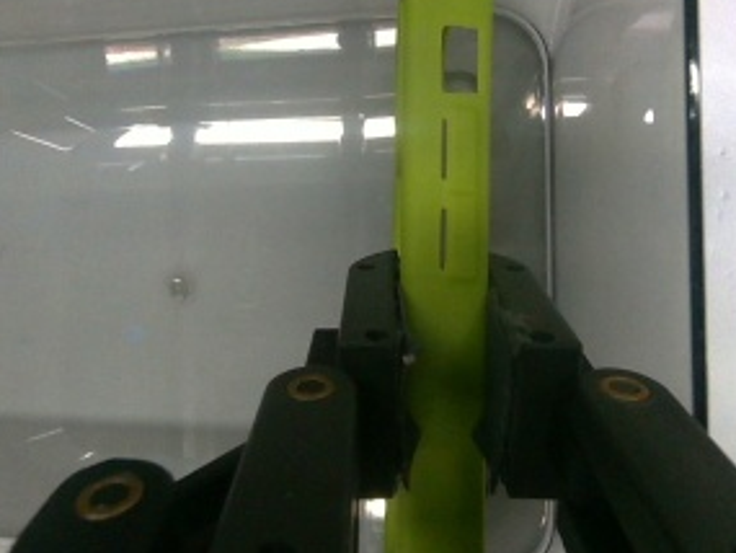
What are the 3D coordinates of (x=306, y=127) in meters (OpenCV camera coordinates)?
(-0.019, -0.046, 0.173)

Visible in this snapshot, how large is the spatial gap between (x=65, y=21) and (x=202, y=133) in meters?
0.064

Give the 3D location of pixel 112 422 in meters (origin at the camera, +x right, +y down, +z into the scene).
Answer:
(-0.082, 0.047, 0.182)

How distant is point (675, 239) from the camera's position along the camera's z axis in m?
0.154

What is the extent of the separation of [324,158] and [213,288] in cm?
5.3

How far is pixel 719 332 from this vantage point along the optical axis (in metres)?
0.152

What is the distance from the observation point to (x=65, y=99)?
0.613 feet

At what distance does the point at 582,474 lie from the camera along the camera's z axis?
71mm

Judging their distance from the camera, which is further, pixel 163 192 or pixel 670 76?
pixel 163 192

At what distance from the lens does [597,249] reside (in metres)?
0.158

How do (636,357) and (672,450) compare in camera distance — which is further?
(636,357)

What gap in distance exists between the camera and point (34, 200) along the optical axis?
188mm

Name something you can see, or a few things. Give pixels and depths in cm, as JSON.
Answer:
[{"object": "thin lime-green plastic phone case", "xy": [442, 220], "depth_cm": 8.7}]

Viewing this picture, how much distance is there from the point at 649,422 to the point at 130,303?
6.29 inches

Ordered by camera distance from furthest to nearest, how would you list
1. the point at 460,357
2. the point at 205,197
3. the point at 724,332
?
the point at 205,197, the point at 724,332, the point at 460,357

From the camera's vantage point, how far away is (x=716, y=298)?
153 millimetres

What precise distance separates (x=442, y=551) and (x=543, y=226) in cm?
9.7

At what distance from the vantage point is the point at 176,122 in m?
0.180
